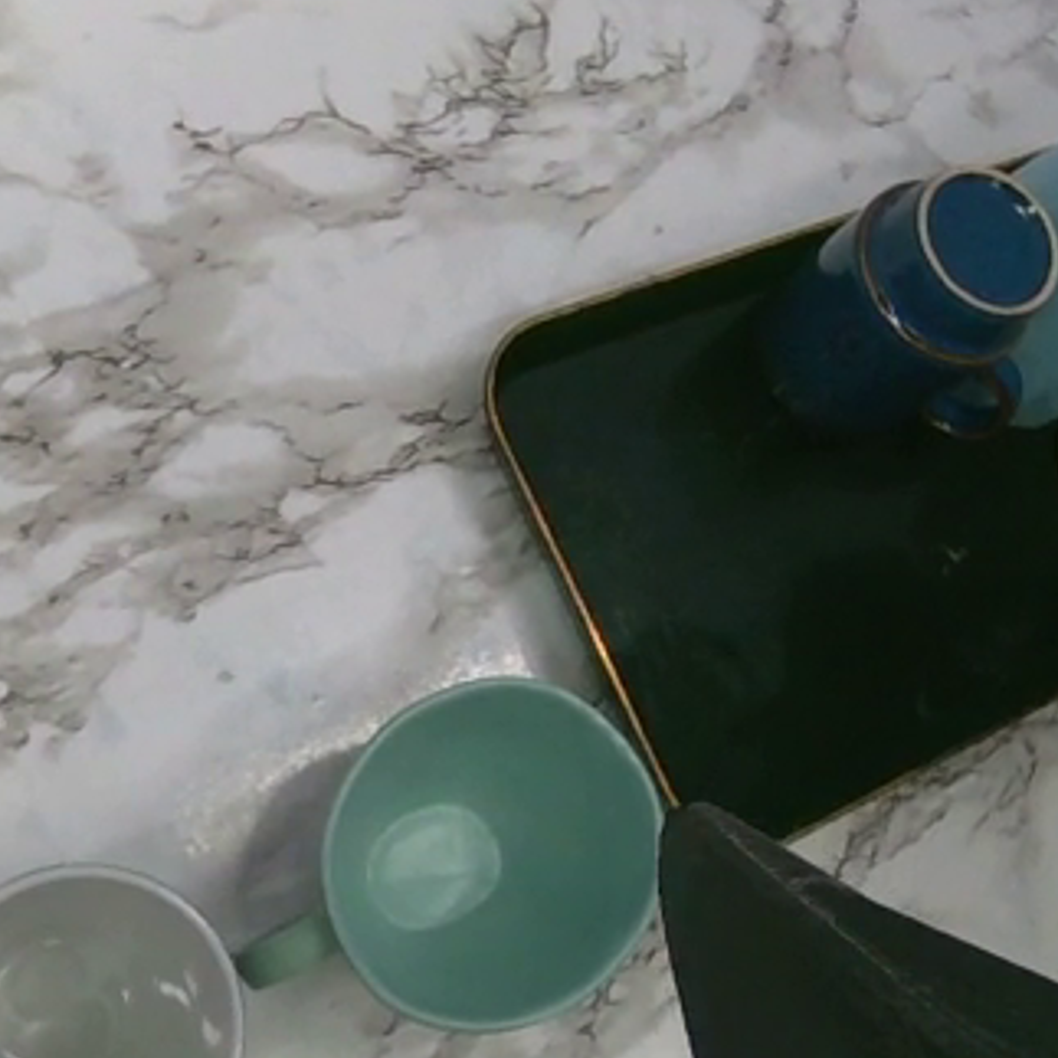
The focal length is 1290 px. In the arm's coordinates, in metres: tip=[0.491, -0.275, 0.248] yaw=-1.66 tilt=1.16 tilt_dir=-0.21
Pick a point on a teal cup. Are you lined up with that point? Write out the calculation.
Teal cup: at (489, 853)
Where the gripper would land, going straight down: (151, 923)
Error right in the picture ≈ 0.108 m
Error up in the picture ≈ 0.029 m
Picture right, in the arm's axes = (cos(yaw), sin(yaw)) = (cos(-1.66), sin(-1.66)) = (-0.089, -0.996)
Picture up, in the arm's axes = (-sin(yaw), cos(yaw)) = (0.996, -0.089)
Move = error right × picture right + error up × picture up = 0.108 × (-0.089, -0.996) + 0.029 × (0.996, -0.089) = (0.019, -0.110) m
Target = tip + move = (0.491, -0.275) + (0.019, -0.110) = (0.510, -0.385) m
Distance to move = √(0.019² + (-0.110)²) = 0.112 m
Lined up (within 0.02 m)? 0.112 ≥ 0.02, so no
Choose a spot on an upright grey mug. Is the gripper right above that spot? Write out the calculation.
Upright grey mug: at (80, 1033)
Where the gripper would land, going straight down: (151, 923)
Error right in the picture ≈ -0.012 m
Error up in the picture ≈ -0.023 m
Picture right, in the arm's axes = (cos(yaw), sin(yaw)) = (cos(-1.66), sin(-1.66)) = (-0.089, -0.996)
Picture up, in the arm's axes = (-sin(yaw), cos(yaw)) = (0.996, -0.089)
Move = error right × picture right + error up × picture up = -0.012 × (-0.089, -0.996) + (-0.023) × (0.996, -0.089) = (-0.022, 0.014) m
Target = tip + move = (0.491, -0.275) + (-0.022, 0.014) = (0.469, -0.261) m
Distance to move = √((-0.022)² + 0.014²) = 0.026 m
Lined up (within 0.02 m)? 0.026 ≥ 0.02, so no
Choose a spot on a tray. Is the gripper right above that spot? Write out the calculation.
Tray: at (735, 558)
Where the gripper would land, going straight down: (151, 923)
Error right in the picture ≈ 0.198 m
Error up in the picture ≈ 0.130 m
Picture right, in the arm's axes = (cos(yaw), sin(yaw)) = (cos(-1.66), sin(-1.66)) = (-0.089, -0.996)
Picture up, in the arm's axes = (-sin(yaw), cos(yaw)) = (0.996, -0.089)
Move = error right × picture right + error up × picture up = 0.198 × (-0.089, -0.996) + 0.130 × (0.996, -0.089) = (0.112, -0.209) m
Target = tip + move = (0.491, -0.275) + (0.112, -0.209) = (0.603, -0.484) m
Distance to move = √(0.112² + (-0.209)²) = 0.237 m
Lined up (within 0.02 m)? 0.237 ≥ 0.02, so no
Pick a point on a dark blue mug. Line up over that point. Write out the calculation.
Dark blue mug: at (918, 299)
Where the gripper would land, going straight down: (151, 923)
Error right in the picture ≈ 0.220 m
Error up in the picture ≈ 0.187 m
Picture right, in the arm's axes = (cos(yaw), sin(yaw)) = (cos(-1.66), sin(-1.66)) = (-0.089, -0.996)
Picture up, in the arm's axes = (-sin(yaw), cos(yaw)) = (0.996, -0.089)
Move = error right × picture right + error up × picture up = 0.220 × (-0.089, -0.996) + 0.187 × (0.996, -0.089) = (0.167, -0.236) m
Target = tip + move = (0.491, -0.275) + (0.167, -0.236) = (0.658, -0.511) m
Distance to move = √(0.167² + (-0.236)²) = 0.289 m
Lined up before the move (within 0.02 m)? 0.289 ≥ 0.02, so no
